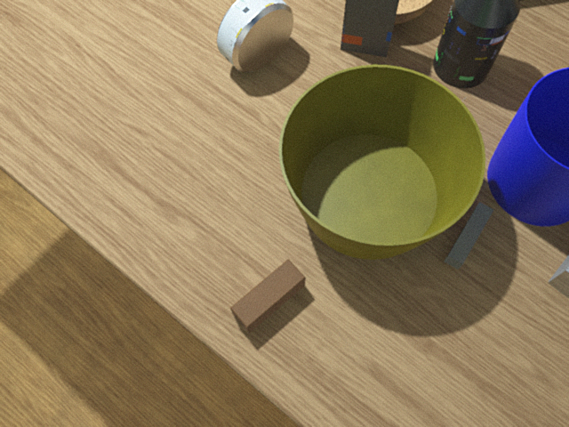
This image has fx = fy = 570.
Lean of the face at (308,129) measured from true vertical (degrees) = 12
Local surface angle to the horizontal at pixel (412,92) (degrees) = 80
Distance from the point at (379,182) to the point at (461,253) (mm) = 107
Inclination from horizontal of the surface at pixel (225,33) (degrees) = 58
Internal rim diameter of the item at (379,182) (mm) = 173
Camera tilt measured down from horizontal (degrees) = 67
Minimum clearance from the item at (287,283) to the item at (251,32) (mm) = 219
